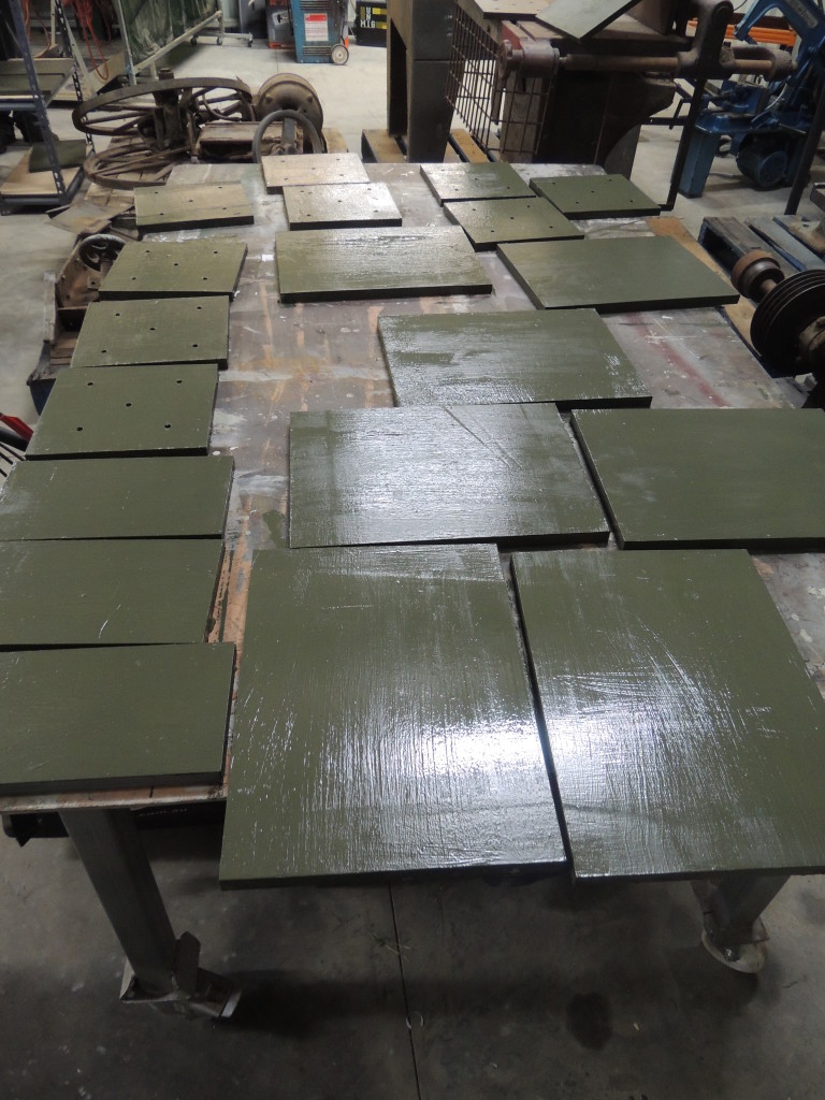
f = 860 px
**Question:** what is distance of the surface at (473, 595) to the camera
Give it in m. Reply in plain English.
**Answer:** 1.26 m from the camera.

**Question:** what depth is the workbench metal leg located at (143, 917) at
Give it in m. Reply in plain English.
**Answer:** 1.34 m or so.

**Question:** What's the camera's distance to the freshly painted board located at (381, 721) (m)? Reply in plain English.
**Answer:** Depth: 1.14 m.

